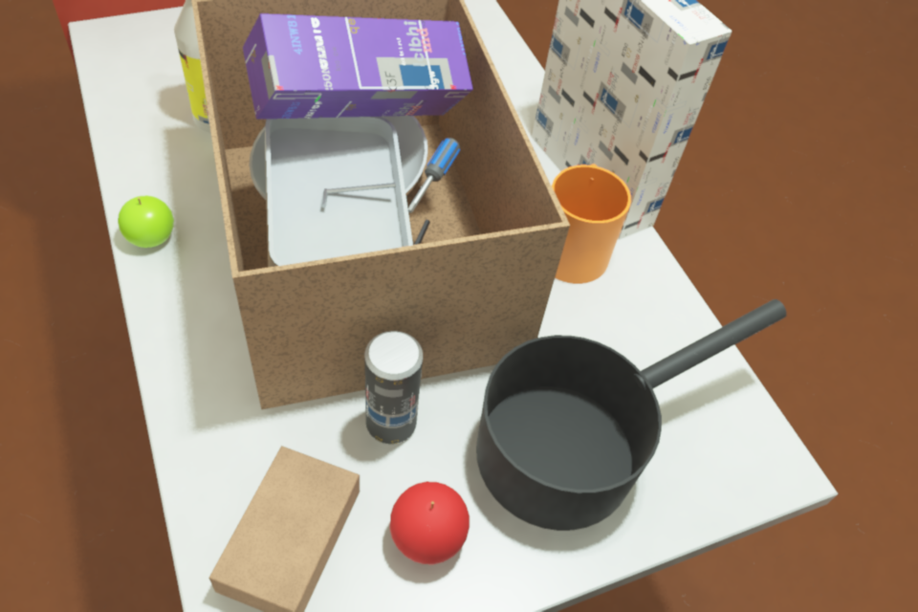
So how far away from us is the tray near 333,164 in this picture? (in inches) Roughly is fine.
34
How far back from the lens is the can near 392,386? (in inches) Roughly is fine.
29
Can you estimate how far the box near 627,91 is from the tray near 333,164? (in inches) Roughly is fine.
13
